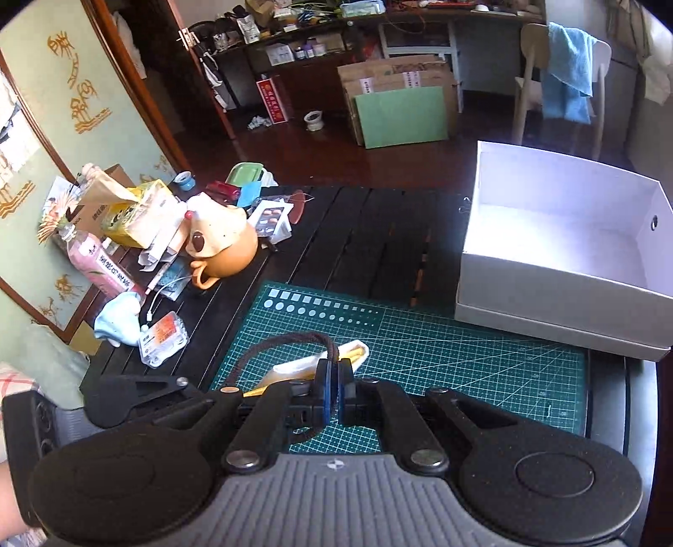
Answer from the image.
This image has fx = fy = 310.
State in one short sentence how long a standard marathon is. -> A standard marathon is about 42.2 kilometres long.
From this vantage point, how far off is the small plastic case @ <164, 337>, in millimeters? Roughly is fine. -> 398
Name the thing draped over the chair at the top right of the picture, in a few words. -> A blue towel or cloth
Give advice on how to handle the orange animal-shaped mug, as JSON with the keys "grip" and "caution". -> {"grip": "Take hold of the handle or the rounded body firmly but gently", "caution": "It may be breakable, so keep it upright and avoid knocking the clutter around it"}
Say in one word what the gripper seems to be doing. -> Grasping
